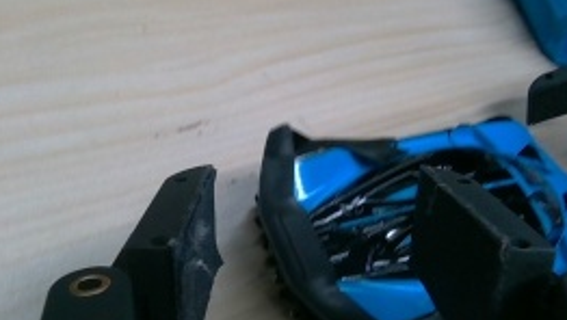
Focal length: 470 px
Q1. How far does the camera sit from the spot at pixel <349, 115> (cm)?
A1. Roughly 20.0 centimeters.

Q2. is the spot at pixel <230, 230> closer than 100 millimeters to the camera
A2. No.

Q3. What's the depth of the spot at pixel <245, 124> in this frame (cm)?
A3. Roughly 17.7 centimeters.

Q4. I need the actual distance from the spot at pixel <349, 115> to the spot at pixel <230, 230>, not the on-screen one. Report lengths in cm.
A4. Roughly 8.0 centimeters.

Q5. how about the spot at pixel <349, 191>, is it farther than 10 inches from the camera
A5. No.

